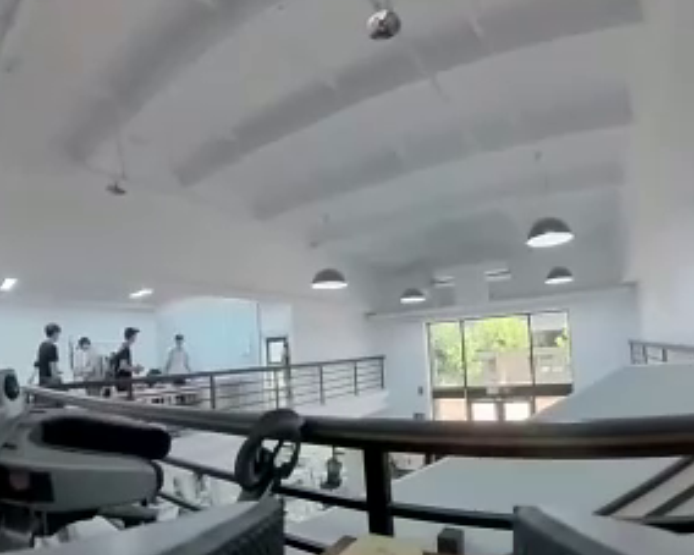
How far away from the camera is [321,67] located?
328.6 centimetres

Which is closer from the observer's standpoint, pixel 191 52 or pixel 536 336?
pixel 191 52

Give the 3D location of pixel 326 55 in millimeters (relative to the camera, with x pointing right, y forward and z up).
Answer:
(-219, 3133, 1999)

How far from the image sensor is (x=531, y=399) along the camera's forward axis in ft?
17.489

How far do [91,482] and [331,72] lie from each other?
12.451 ft

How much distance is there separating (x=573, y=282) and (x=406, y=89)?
4088 mm

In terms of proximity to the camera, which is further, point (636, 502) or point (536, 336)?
point (536, 336)

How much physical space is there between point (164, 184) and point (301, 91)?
261.8 cm

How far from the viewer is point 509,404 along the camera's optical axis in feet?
17.862

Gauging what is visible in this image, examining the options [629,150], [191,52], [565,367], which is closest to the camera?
[191,52]

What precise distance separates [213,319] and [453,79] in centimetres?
445.1

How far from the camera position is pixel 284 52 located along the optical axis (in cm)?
306.5

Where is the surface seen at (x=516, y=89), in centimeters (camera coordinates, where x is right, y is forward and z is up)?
(168.8, 340.3, 198.8)

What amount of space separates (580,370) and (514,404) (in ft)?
4.179

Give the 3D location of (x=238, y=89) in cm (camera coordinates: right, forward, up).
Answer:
(-109.5, 350.8, 187.0)

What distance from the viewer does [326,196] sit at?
5.308m

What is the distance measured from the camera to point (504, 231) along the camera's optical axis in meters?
5.714

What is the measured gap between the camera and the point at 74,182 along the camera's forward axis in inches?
169.12

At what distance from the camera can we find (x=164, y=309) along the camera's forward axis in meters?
5.465

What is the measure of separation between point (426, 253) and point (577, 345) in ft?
9.898

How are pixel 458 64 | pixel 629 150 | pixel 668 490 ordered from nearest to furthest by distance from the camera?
pixel 668 490
pixel 458 64
pixel 629 150

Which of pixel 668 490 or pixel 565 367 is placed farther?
pixel 565 367

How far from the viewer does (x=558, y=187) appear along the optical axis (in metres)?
4.727
